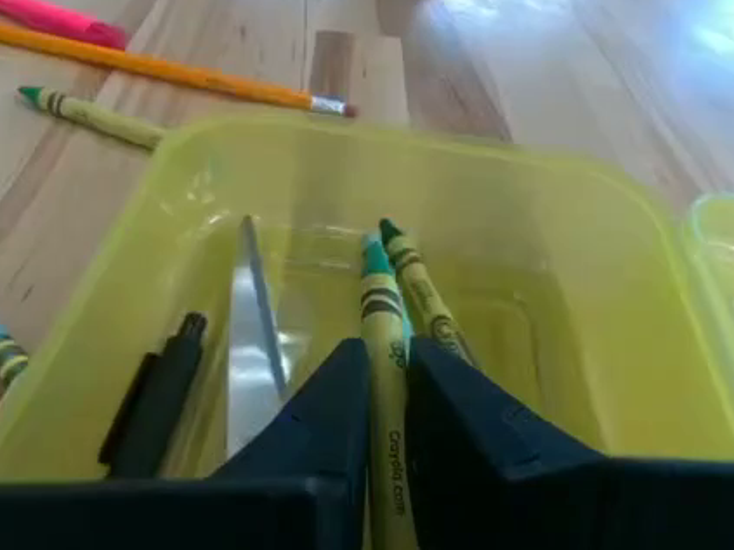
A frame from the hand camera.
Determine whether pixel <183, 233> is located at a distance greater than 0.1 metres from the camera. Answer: yes
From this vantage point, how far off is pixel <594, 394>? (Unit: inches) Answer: 6.3 inches from the camera.
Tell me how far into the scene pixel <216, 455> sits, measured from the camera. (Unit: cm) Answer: About 13.5 centimetres.
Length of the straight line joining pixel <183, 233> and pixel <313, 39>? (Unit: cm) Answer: About 15.9 centimetres, straight-line.
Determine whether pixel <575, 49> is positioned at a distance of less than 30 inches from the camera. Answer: yes
